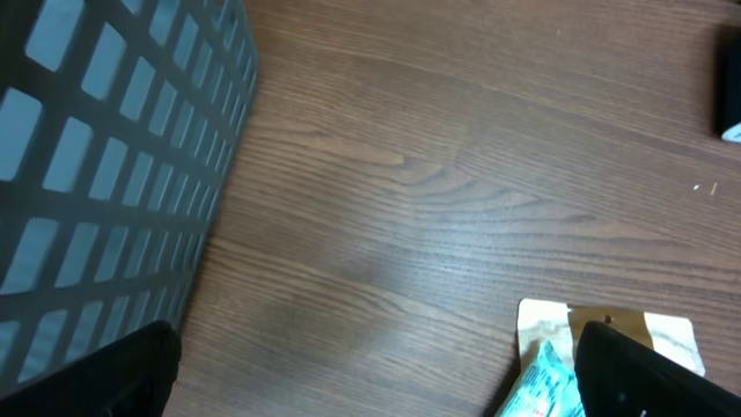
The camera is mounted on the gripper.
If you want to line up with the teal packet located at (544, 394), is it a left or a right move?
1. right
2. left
1. right
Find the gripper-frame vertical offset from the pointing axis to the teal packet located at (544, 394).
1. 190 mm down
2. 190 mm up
1. 190 mm down
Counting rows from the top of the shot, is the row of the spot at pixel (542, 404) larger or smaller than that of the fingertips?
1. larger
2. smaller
1. larger
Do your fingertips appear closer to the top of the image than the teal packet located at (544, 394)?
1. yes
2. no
1. yes
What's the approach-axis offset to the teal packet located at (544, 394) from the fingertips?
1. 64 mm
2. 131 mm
2. 131 mm
